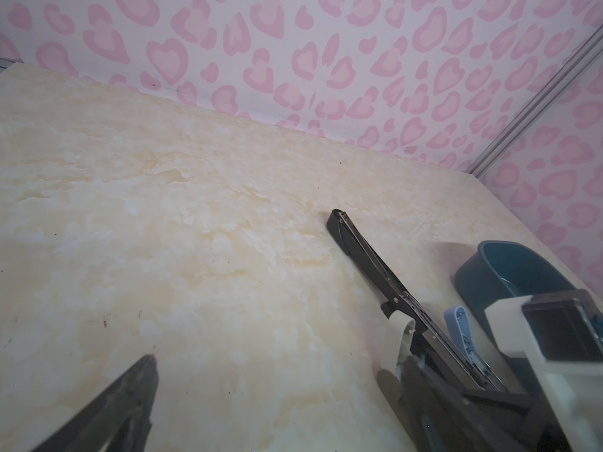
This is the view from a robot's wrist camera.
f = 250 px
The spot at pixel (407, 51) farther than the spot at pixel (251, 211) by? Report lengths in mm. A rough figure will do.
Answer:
212
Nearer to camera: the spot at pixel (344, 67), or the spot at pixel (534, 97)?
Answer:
spot at pixel (344, 67)
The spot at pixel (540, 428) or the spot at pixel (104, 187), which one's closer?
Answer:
spot at pixel (540, 428)
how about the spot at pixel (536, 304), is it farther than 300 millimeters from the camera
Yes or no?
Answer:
no
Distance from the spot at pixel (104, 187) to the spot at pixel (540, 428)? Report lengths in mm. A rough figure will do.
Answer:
434
